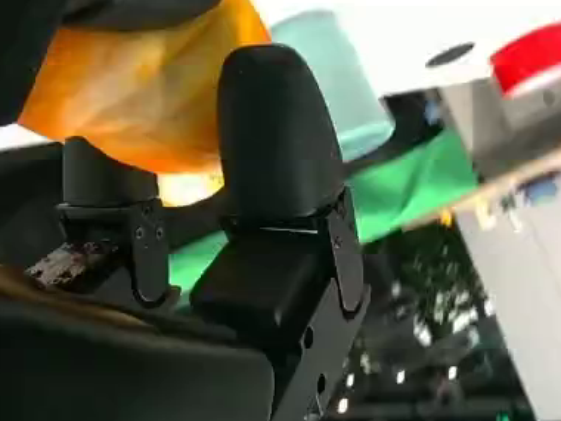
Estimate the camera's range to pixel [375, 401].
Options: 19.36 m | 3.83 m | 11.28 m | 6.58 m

3.83 m

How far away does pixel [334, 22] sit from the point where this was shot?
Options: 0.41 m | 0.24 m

0.41 m

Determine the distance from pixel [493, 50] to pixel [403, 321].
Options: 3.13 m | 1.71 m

1.71 m

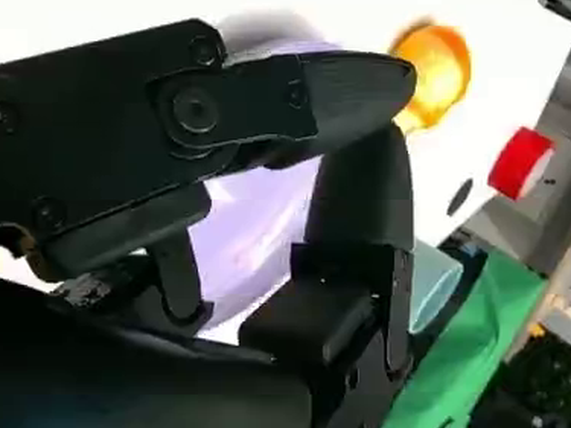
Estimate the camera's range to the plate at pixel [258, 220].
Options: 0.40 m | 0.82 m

0.40 m

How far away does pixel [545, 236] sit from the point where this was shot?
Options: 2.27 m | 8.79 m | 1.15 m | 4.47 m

2.27 m

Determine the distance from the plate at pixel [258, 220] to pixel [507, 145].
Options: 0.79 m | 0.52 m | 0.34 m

0.52 m

